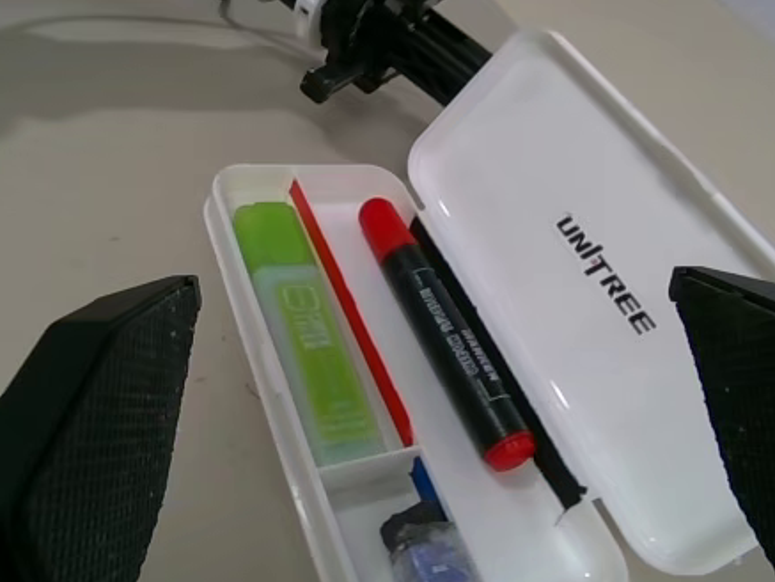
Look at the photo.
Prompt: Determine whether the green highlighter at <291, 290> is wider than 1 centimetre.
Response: Yep.

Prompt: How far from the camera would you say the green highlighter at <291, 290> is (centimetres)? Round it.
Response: 25

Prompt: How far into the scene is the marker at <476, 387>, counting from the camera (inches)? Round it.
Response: 9

